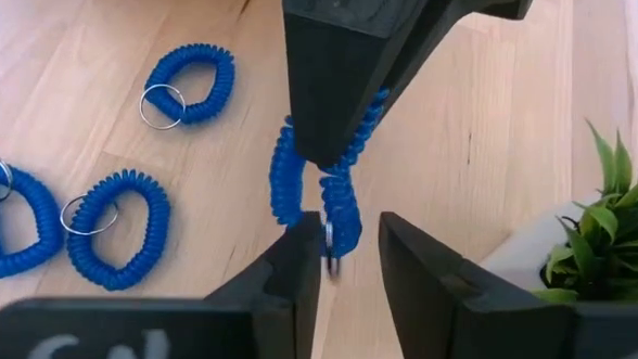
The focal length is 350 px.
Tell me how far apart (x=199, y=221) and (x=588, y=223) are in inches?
6.59

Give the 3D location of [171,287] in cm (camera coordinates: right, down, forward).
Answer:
(-7.3, 5.4, 17.3)

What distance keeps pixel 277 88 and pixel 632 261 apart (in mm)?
182

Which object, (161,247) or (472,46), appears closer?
(161,247)

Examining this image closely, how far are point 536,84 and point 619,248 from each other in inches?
7.02

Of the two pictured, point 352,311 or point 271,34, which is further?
point 271,34

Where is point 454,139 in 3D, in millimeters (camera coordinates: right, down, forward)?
(88, -26, 230)

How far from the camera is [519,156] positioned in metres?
0.236

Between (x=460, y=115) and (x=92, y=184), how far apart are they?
0.224 m

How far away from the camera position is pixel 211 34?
0.720 feet

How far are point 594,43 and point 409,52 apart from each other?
0.278m

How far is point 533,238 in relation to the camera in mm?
218

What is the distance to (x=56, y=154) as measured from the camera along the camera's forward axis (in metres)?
0.181

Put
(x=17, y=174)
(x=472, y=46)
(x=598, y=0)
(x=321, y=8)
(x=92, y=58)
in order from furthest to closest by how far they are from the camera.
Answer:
(x=598, y=0) → (x=472, y=46) → (x=92, y=58) → (x=17, y=174) → (x=321, y=8)

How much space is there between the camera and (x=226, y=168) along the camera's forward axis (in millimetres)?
196

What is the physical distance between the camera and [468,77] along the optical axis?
248 mm

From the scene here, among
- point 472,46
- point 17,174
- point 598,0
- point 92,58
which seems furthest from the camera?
point 598,0

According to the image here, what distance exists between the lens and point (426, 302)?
0.071 m

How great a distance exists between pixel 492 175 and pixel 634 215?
11.0cm

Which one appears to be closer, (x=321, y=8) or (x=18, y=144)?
(x=321, y=8)

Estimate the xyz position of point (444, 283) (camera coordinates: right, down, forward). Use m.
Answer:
(0.023, 0.019, 0.065)

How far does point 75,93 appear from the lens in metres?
0.192

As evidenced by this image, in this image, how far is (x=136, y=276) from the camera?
16.5 cm
